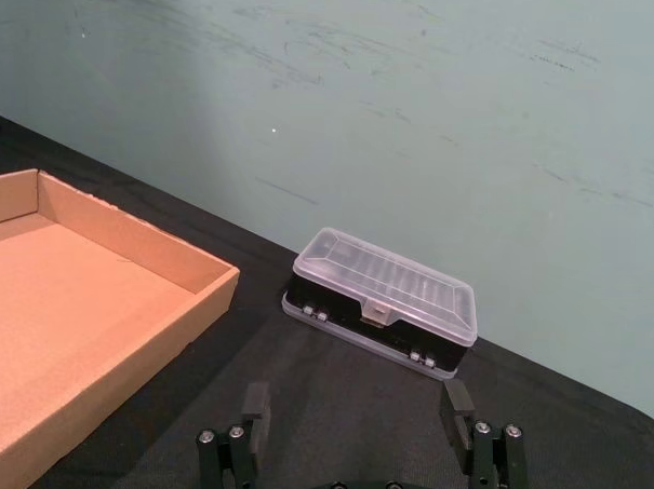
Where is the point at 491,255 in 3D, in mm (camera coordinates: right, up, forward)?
(250, -16, 648)

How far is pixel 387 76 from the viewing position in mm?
610

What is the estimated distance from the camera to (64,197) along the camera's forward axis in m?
0.350

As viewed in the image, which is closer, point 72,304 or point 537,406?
point 72,304

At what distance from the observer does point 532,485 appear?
0.280 meters

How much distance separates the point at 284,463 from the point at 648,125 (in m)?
0.580

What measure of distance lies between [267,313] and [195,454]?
13.9 centimetres

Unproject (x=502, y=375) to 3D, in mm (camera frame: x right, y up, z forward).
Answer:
(154, -115, 374)

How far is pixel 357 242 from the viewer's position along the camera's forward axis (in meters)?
0.401

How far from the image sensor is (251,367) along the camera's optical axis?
29.0cm

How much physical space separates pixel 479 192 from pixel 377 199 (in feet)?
0.500

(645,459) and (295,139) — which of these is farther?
(295,139)

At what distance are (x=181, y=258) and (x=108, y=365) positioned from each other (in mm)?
139

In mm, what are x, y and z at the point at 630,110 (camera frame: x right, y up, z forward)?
(377, 167, 528)

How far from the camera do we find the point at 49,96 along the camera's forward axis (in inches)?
32.63

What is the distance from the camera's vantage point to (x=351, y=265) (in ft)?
1.192

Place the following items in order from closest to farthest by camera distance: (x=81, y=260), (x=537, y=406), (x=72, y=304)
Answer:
(x=72, y=304), (x=81, y=260), (x=537, y=406)

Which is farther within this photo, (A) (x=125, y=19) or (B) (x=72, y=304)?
(A) (x=125, y=19)

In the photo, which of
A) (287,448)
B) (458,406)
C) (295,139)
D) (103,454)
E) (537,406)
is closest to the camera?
(458,406)

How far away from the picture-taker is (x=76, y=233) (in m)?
0.356

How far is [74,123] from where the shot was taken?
832 mm

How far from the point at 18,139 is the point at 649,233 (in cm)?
78.8

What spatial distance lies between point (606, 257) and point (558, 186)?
0.123m
